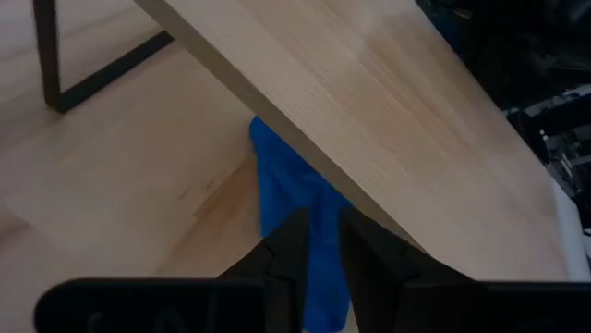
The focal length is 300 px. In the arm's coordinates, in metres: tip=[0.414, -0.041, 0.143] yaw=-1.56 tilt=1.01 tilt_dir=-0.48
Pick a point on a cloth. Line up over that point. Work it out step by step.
Cloth: pixel (287, 193)
Going straight down, the gripper lands at: (191, 275)
Gap right in the image ≈ 0.067 m
Gap up in the image ≈ 0.072 m
Image right, in the arm's axes = (cos(yaw), sin(yaw)) = (cos(-1.56), sin(-1.56)) = (0.011, -1.000)
Image up, in the arm's axes = (-sin(yaw), cos(yaw)) = (1.000, 0.011)
Move = gap right × image right + gap up × image up = 0.067 × (0.011, -1.000) + 0.072 × (1.000, 0.011) = (0.073, -0.066) m
Target = tip + move = (0.414, -0.041) + (0.073, -0.066) = (0.487, -0.107) m
Length of the move = √(0.073² + (-0.066)²) = 0.098 m
Lined up before moving (within 0.02 m)? 0.098 ≥ 0.02, so no
